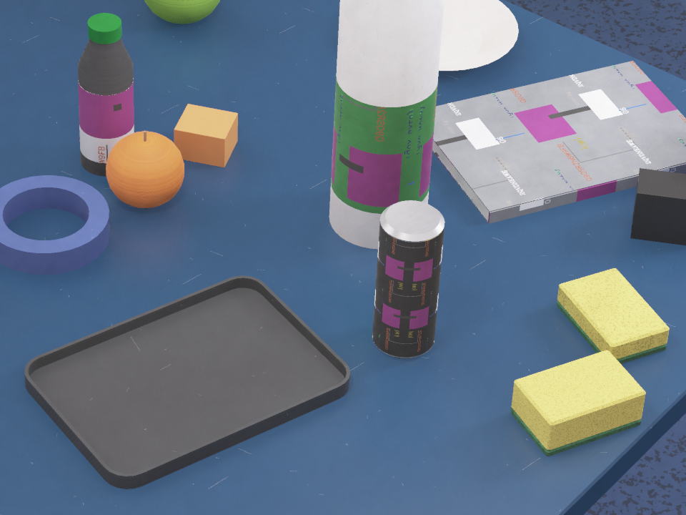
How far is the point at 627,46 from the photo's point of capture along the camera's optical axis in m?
3.553

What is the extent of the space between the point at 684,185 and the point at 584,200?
0.105 m

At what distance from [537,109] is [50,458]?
639mm

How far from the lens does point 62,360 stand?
2.076 m

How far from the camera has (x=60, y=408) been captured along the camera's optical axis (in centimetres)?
203.0

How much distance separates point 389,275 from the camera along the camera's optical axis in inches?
80.57

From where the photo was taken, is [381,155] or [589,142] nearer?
[381,155]

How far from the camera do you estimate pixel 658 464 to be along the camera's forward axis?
2886mm

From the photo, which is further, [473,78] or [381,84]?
[473,78]

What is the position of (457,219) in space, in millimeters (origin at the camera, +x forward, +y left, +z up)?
(2251, -104, 34)

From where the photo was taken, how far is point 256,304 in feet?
7.030

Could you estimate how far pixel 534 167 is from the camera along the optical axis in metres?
2.294

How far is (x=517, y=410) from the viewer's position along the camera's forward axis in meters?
2.038

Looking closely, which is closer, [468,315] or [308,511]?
[308,511]

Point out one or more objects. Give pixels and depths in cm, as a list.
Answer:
- can (407, 278): 204.0 cm
- book (559, 140): 232.9 cm

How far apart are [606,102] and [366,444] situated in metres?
0.524

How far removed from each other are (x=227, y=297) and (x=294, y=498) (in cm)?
24.7

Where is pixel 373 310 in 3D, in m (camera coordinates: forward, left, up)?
(2.148, -0.026, -0.045)
